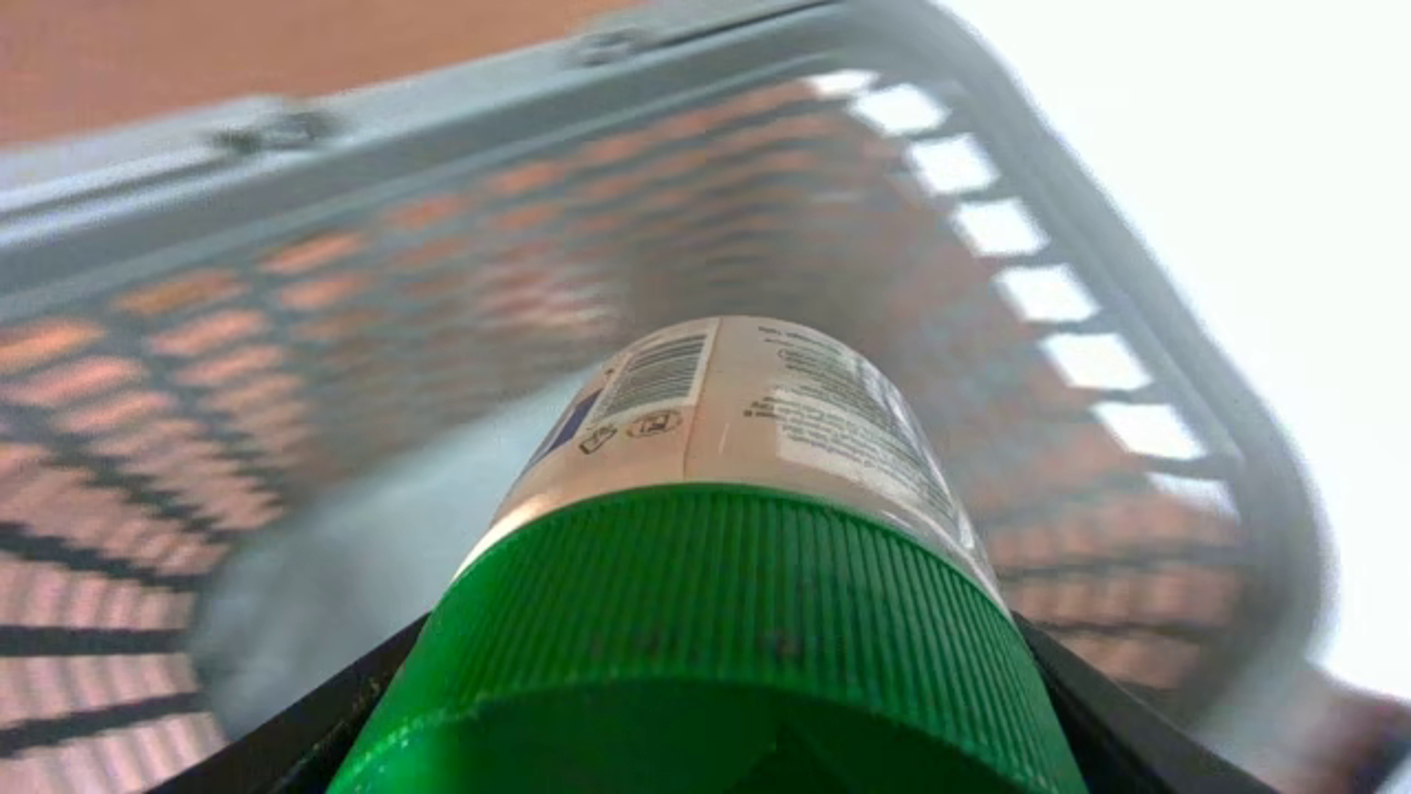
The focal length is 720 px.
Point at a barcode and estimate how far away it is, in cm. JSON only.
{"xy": [669, 387], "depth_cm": 9.2}
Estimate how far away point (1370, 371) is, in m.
0.456
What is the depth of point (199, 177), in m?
0.176
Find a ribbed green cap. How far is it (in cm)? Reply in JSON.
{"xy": [708, 638], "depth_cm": 5.2}
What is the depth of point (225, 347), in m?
0.229
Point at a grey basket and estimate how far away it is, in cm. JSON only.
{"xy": [311, 274], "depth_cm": 22.3}
